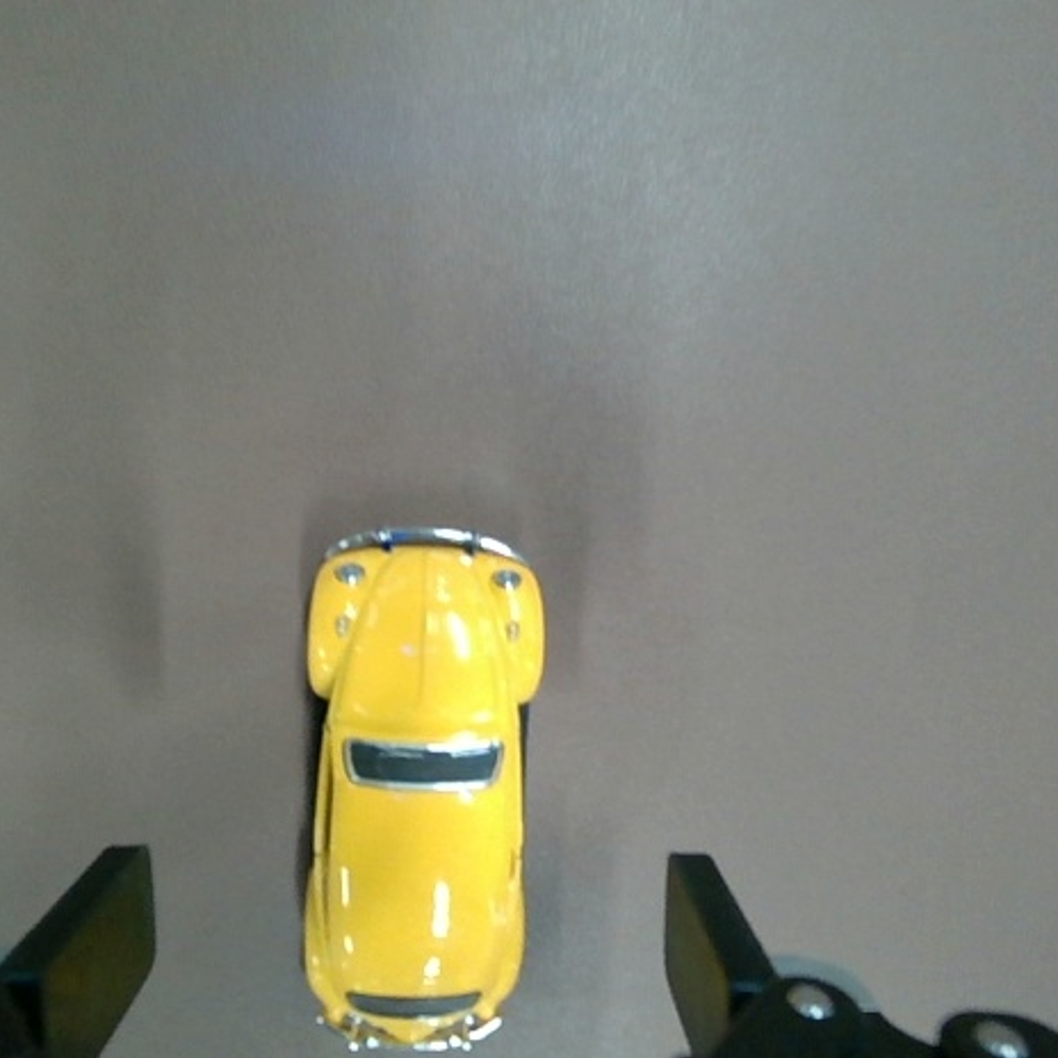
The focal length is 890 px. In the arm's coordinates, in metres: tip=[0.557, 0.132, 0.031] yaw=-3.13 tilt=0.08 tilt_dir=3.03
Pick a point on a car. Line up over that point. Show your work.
Car: pixel (418, 787)
Where the gripper would land: (417, 871)
Offset right in the picture: about 0.001 m
Offset up in the picture: about 0.016 m
Picture right, in the arm's axes = (cos(yaw), sin(yaw)) = (cos(-3.13), sin(-3.13)) = (-1.000, -0.012)
Picture up, in the arm's axes = (-sin(yaw), cos(yaw)) = (0.012, -1.000)
Move = offset right * picture right + offset up * picture up = 0.001 * (-1.000, -0.012) + 0.016 * (0.012, -1.000) = (-0.001, -0.016) m
Target = tip + move = (0.557, 0.132) + (-0.001, -0.016) = (0.556, 0.116) m
Distance to move = sqrt((-0.001)^2 + (-0.016)^2) = 0.016 m
Lined up before the move (within 0.02 m)? 0.016 < 0.02, so yes
